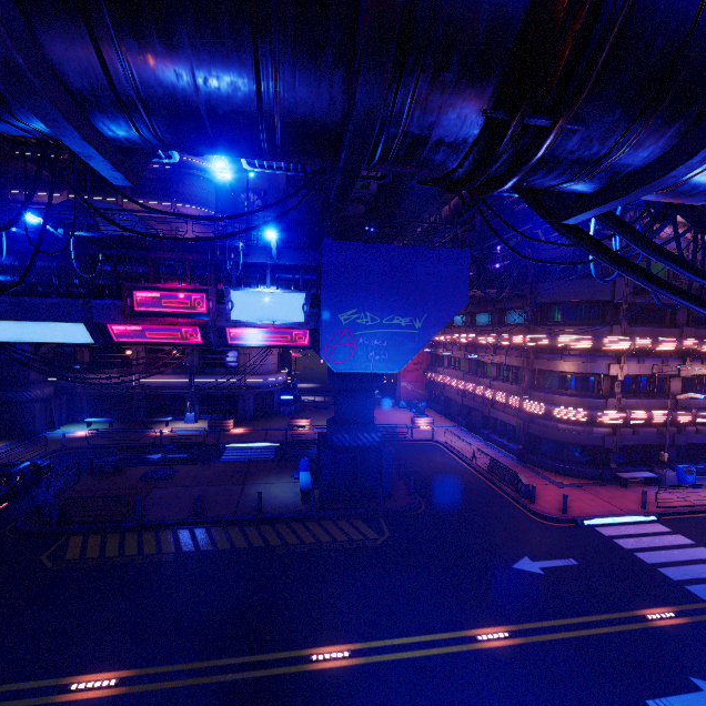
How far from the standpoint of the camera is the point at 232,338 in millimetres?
16875

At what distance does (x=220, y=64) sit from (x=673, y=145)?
260cm

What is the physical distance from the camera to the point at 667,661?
413 inches

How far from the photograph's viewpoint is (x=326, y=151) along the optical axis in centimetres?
224

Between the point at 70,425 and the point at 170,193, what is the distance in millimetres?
24776

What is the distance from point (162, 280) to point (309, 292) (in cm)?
649

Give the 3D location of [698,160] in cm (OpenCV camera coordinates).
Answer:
(200, -111, 206)

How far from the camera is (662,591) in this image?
13.4 meters

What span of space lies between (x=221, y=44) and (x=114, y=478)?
2584 cm

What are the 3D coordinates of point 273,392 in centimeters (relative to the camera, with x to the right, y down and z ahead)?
(-879, 439, 3935)

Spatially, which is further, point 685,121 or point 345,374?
point 345,374

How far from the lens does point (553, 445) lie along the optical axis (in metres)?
25.1

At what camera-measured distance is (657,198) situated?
9.59ft

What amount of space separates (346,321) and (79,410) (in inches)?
1256

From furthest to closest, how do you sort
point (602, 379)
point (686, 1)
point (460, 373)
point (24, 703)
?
point (460, 373), point (602, 379), point (24, 703), point (686, 1)

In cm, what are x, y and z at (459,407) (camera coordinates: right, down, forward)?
(1113, 579, 3728)

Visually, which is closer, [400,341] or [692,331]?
[400,341]

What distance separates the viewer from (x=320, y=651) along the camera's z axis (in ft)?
34.4

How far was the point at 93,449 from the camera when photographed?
27.2 metres

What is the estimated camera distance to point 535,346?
25147 mm

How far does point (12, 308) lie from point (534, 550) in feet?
80.9

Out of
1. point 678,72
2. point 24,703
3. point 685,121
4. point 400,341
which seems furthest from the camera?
point 400,341
